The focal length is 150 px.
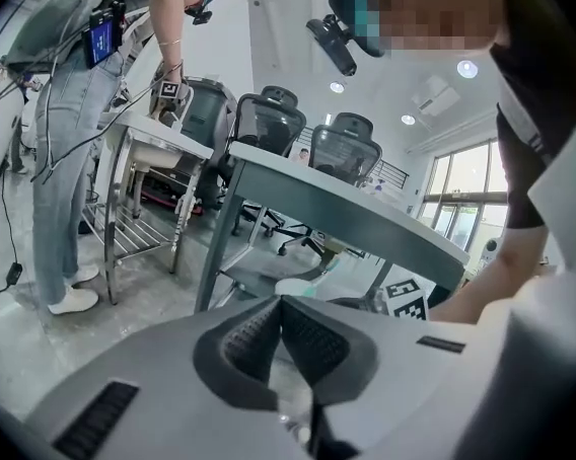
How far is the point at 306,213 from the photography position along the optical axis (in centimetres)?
31.3

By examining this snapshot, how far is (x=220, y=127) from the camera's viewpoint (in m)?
0.974

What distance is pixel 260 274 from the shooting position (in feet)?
1.716

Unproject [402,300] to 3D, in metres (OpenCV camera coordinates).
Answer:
(0.168, 0.105, 0.191)

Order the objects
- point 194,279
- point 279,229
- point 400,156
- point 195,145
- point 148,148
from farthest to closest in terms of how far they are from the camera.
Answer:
point 400,156, point 279,229, point 194,279, point 195,145, point 148,148

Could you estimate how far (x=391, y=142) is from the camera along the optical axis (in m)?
4.861

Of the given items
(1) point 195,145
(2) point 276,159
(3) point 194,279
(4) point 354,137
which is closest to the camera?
(2) point 276,159

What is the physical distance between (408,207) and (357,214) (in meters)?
6.215

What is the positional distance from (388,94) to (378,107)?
0.637 metres

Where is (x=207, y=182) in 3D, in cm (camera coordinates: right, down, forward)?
(-66.6, -38.8, 113.1)

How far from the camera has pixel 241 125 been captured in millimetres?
949

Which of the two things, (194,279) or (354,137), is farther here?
(354,137)

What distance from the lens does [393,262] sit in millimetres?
315

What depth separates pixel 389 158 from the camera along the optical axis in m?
5.140

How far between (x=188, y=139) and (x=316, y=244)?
1155 mm

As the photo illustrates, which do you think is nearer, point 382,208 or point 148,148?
point 382,208

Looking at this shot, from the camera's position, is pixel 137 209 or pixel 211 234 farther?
pixel 211 234

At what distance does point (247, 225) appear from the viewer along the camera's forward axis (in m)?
1.418

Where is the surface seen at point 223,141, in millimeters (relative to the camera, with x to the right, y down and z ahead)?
(-535, -745, 1096)

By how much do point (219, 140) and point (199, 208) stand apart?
1.884ft

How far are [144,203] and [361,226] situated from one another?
1.293 meters

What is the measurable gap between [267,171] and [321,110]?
6.515 metres

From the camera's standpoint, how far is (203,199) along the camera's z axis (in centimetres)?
116.0
